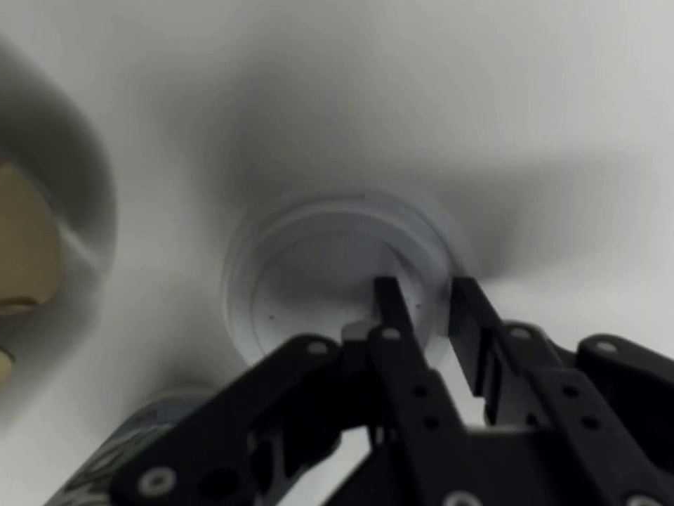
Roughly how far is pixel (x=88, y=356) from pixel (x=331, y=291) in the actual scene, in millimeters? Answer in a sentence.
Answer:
The segment joining pixel (x=88, y=356) and pixel (x=331, y=291) has a length of 104 millimeters.
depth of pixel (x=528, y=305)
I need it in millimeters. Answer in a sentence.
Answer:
The distance between the camera and pixel (x=528, y=305) comes out to 178 millimeters.
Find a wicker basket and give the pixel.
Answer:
I can't spot any wicker basket.
